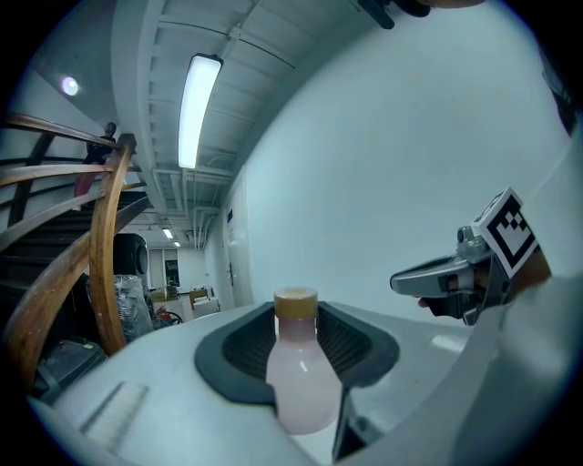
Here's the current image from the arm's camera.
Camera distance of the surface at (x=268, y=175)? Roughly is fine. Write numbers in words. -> Ninety centimetres.
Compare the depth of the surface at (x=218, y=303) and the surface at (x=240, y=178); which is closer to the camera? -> The surface at (x=240, y=178).
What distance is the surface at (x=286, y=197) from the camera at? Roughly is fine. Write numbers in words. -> Seventy-five centimetres.
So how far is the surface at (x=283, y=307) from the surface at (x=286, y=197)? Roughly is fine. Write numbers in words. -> Seventy-one centimetres.
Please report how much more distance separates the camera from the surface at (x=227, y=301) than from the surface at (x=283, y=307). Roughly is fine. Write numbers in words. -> Two hundred three centimetres.
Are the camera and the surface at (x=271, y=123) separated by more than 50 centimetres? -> Yep.
